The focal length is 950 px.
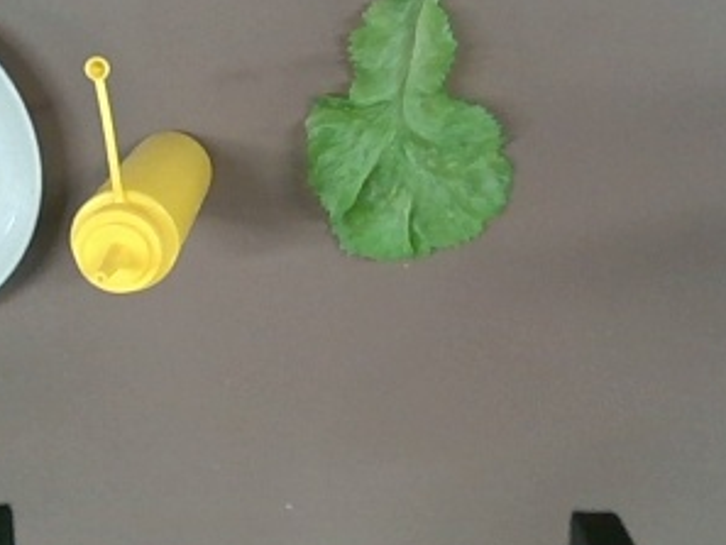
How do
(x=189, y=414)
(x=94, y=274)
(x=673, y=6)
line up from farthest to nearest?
1. (x=189, y=414)
2. (x=673, y=6)
3. (x=94, y=274)

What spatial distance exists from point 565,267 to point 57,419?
0.330 meters

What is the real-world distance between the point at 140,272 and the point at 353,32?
0.199 meters

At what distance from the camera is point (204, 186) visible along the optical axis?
1.715ft

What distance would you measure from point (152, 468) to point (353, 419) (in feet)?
0.435

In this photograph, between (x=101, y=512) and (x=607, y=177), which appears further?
(x=101, y=512)

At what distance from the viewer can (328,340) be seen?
0.589 meters

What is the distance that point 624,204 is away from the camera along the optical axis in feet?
1.840

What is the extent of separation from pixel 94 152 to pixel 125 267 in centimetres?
16.4

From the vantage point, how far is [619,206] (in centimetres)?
56.1

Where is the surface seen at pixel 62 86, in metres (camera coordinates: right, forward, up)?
(-0.172, 0.532, 0.106)

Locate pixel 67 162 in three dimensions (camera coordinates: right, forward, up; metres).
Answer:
(-0.173, 0.548, 0.064)

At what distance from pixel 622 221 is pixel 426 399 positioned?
0.163 meters

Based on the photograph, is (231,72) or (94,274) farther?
(231,72)

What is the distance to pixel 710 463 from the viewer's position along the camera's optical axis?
62.0 cm

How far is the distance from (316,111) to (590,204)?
0.565 feet

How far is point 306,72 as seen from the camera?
0.532m

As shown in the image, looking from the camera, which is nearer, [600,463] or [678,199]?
[678,199]

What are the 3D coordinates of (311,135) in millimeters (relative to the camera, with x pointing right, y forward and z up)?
(-29, 525, 77)

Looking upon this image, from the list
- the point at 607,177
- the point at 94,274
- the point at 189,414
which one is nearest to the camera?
the point at 94,274

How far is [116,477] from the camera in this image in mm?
618

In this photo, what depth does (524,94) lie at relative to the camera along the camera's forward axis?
538mm

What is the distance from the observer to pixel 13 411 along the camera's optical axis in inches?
23.69
